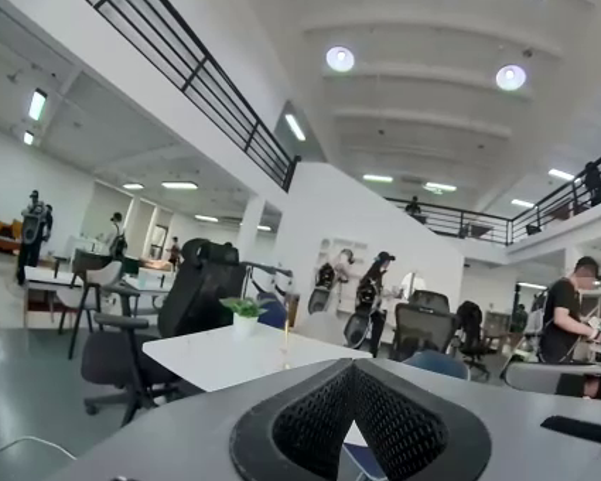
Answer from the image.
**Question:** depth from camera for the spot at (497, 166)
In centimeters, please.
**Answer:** 492.7 centimeters, roughly.

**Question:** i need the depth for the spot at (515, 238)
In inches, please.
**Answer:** The spot at (515, 238) sits about 154.2 inches away.

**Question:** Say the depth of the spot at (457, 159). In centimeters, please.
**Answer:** About 554.3 centimeters from the camera.

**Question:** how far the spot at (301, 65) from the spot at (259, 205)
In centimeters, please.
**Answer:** I'd say 342.5 centimeters.

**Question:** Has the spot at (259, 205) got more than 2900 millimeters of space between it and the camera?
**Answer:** Yes.

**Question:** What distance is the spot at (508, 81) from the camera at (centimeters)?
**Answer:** Approximately 203.4 centimeters.

